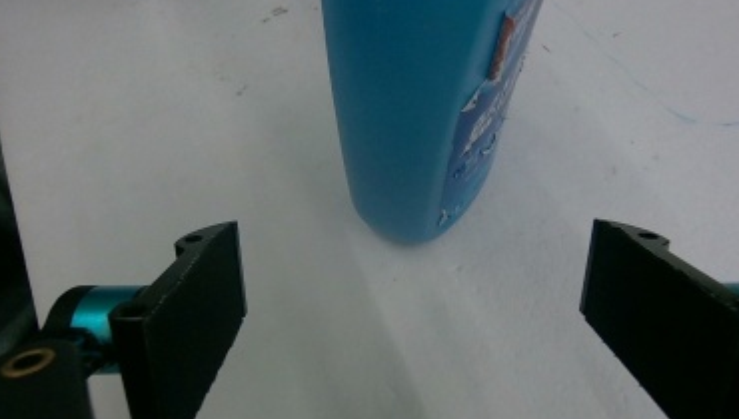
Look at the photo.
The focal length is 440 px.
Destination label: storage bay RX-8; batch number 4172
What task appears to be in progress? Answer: Approaching a bottle to grasp it
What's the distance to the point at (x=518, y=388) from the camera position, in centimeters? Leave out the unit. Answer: 16.3
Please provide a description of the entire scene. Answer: A blue bottle with a worn, peeling label stands on a whitish surface marked with small scuffs and a faint blue line. Two black gripper fingers enter from the lower left and lower right, with a teal metallic part visible beside the left one. The top of the bottle is outside the frame.
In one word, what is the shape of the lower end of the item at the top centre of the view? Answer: Rounded
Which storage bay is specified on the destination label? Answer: Bay RX-8
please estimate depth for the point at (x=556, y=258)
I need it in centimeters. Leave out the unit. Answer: 18.4
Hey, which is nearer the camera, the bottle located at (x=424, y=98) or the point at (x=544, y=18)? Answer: bottle located at (x=424, y=98)
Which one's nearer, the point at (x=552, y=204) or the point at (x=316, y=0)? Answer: point at (x=552, y=204)
